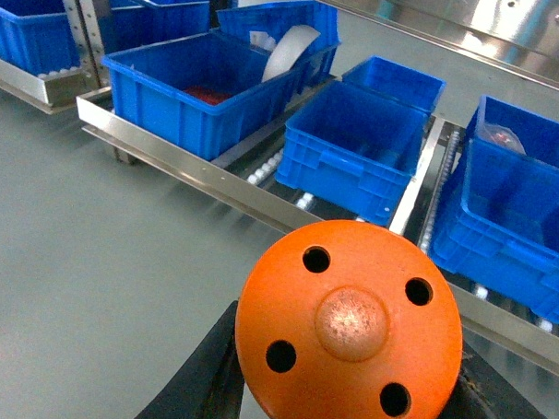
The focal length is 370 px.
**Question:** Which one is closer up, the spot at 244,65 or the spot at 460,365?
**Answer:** the spot at 460,365

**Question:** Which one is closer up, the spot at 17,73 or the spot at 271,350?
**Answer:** the spot at 271,350

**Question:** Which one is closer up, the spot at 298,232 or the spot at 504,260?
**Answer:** the spot at 298,232

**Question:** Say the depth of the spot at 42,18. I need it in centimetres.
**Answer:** 107.7 cm

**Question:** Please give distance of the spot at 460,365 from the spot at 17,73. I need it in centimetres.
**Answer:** 138.6 cm

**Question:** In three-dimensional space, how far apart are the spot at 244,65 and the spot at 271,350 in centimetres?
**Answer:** 133.1 cm

